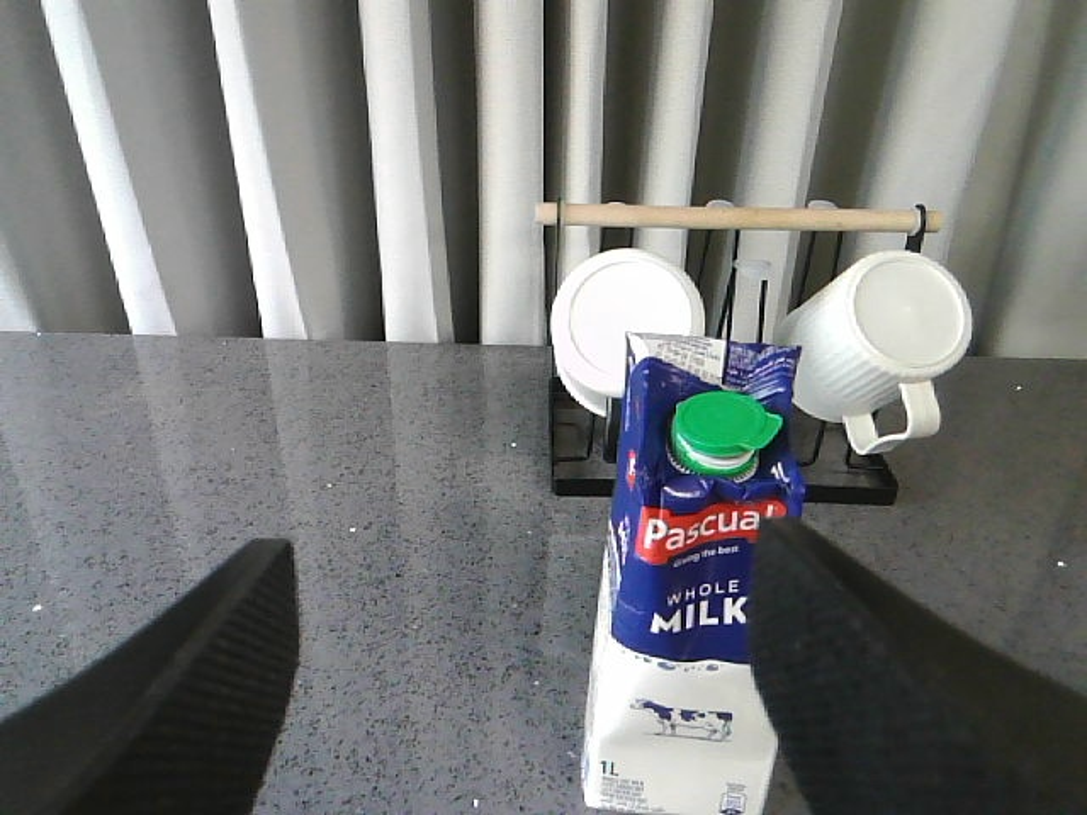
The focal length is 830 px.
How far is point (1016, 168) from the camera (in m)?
0.67
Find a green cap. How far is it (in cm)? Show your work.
Location: (719, 425)
Endpoints: (671, 432), (777, 432)
Apparent size = 777 - 671 = 106 px
True size ≈ 3.4 cm
Distance from the camera = focal length * true size / apparent size = 830 * 3.4 / 106 = 26.6 cm
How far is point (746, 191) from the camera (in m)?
0.63
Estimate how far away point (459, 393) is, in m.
0.65
